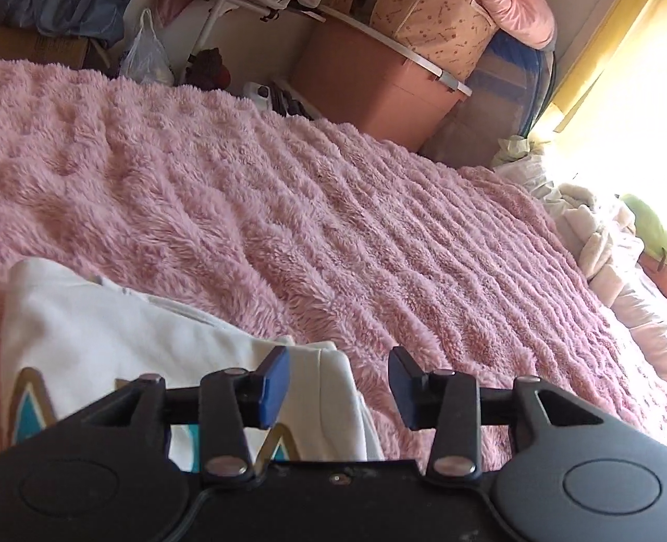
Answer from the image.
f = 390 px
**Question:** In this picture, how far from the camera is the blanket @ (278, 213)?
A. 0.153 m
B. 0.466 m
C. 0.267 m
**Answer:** B

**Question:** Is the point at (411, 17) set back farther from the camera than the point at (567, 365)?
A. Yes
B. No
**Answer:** A

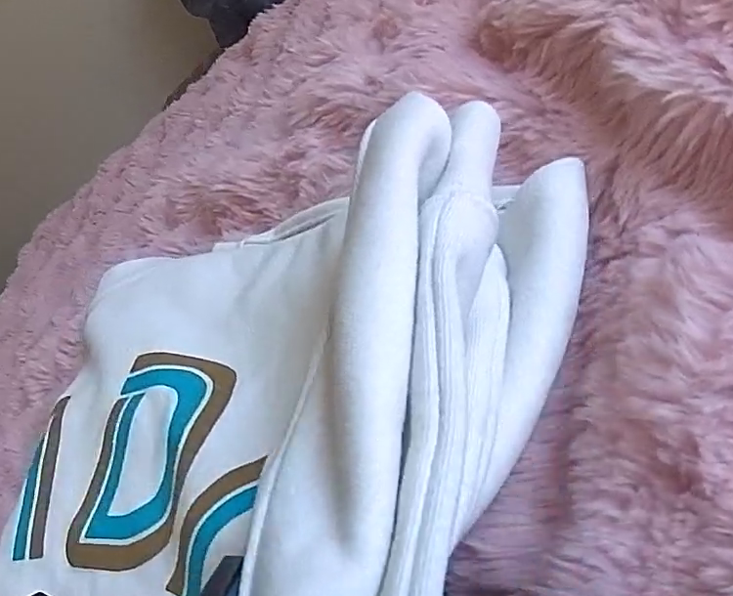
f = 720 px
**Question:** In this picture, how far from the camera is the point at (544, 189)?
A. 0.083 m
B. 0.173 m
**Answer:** B

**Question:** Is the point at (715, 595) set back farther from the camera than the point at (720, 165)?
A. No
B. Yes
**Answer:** A

